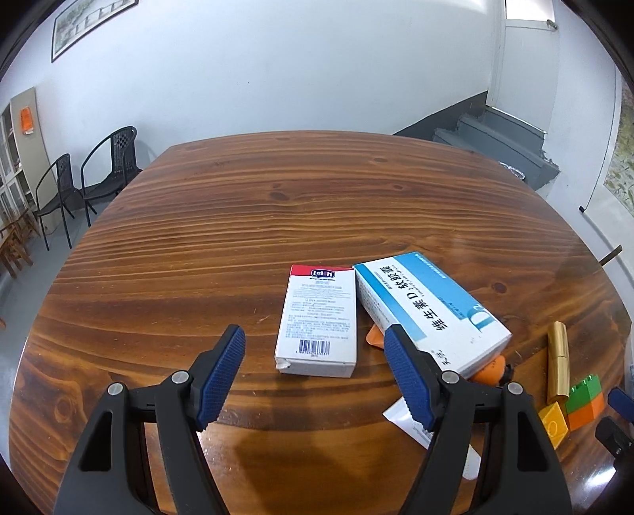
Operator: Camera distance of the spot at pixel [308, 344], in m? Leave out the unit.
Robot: 0.132
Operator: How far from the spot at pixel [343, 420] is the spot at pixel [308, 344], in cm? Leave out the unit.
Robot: 5.3
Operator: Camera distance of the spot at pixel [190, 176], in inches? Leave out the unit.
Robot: 14.0
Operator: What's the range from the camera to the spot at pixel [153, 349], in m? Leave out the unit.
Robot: 0.147
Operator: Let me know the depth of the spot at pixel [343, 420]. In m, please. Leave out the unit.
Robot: 0.122
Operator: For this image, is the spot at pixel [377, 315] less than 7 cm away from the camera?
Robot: No
